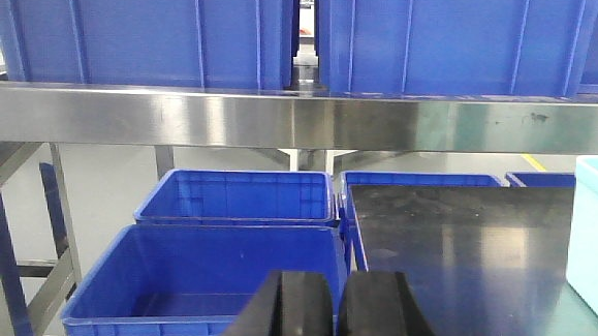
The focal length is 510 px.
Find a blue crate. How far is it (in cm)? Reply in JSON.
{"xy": [189, 195], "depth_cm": 133.4}
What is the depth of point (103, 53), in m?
0.574
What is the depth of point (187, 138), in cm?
56.7
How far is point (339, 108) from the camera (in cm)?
56.3
